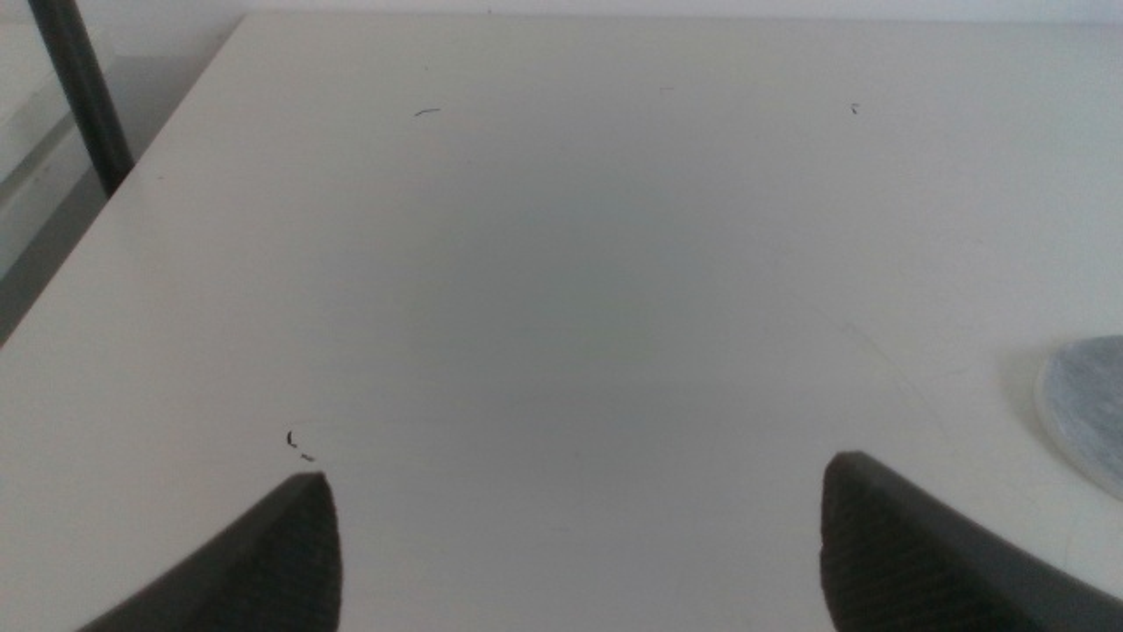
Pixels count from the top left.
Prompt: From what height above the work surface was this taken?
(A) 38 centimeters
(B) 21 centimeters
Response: (B)

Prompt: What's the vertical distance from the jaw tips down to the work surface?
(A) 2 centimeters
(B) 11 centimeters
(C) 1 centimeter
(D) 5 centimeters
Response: (B)

